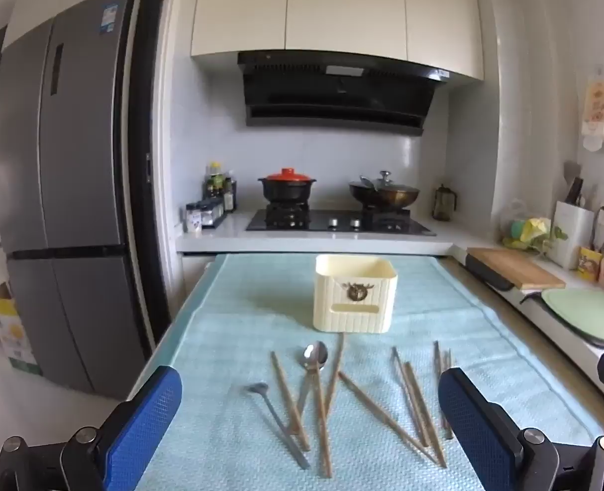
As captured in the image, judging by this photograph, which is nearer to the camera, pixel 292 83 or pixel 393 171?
pixel 292 83

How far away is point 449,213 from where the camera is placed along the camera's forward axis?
57.96 inches

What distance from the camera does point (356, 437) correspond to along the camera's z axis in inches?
13.57

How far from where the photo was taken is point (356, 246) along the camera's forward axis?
3.480 ft

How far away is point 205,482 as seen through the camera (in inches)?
10.58

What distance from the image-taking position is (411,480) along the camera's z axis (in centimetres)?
26.7

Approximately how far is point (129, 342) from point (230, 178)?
0.882 metres

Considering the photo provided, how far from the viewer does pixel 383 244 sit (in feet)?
3.479

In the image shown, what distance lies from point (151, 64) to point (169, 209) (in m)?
0.515

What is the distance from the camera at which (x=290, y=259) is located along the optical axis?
1.012 meters

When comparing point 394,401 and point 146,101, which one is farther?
point 146,101

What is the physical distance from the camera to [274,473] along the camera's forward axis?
11.46 inches

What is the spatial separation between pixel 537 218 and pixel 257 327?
1.066m

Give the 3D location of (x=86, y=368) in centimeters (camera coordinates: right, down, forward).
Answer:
(-105.5, 55.6, 113.5)

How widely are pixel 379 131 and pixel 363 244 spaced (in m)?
0.767

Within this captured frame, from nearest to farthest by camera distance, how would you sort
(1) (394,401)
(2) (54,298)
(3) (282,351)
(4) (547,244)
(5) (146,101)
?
(1) (394,401)
(3) (282,351)
(5) (146,101)
(4) (547,244)
(2) (54,298)

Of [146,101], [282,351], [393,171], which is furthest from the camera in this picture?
[393,171]

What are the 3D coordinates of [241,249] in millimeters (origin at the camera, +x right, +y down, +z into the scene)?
(-211, 11, 1052)

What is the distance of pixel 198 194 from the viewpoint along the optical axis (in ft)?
4.386

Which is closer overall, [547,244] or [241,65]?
[547,244]

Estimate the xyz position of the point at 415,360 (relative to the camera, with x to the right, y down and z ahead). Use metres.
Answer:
(0.210, 0.208, 0.509)

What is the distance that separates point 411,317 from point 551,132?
102.5 centimetres

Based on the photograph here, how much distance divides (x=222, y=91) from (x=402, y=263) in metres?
1.218
